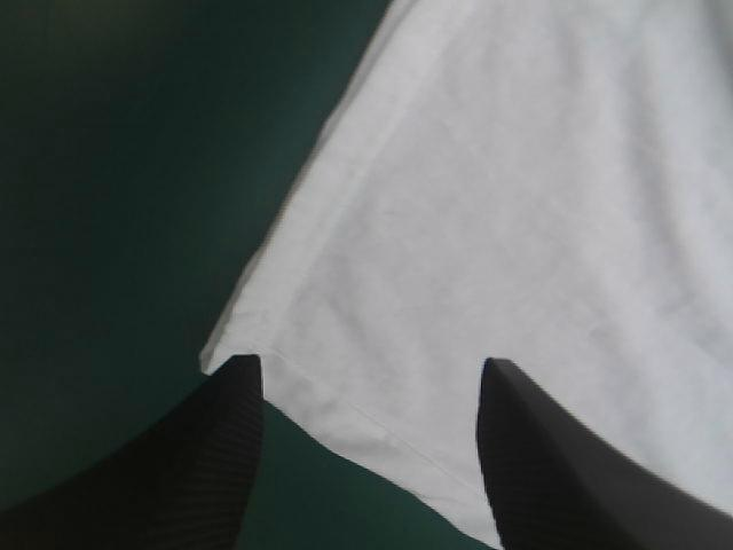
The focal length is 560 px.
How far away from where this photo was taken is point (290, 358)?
219mm

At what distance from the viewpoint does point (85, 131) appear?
0.691ft

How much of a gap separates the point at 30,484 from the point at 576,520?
238 mm

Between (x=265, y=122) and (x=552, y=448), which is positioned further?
(x=265, y=122)

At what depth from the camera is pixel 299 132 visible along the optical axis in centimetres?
20.8

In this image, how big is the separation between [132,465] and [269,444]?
0.158m

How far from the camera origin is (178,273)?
0.219m

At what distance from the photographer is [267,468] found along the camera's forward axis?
22.9 cm

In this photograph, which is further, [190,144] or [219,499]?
[190,144]

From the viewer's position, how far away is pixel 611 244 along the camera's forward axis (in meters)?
0.202

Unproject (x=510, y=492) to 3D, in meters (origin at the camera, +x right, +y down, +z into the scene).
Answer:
(0.026, 0.043, 0.101)

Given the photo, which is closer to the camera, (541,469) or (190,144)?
(541,469)

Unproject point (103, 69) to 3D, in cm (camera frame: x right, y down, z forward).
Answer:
(-9.5, -6.5, 20.7)

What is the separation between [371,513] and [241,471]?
0.146m

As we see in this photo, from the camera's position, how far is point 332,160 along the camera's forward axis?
0.680ft

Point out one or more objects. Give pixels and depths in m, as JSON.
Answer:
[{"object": "teal-green cover", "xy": [115, 173], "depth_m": 0.213}, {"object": "T-shirt", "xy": [515, 205], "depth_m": 0.206}]

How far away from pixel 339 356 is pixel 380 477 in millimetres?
54

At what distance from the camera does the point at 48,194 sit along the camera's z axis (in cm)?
21.4
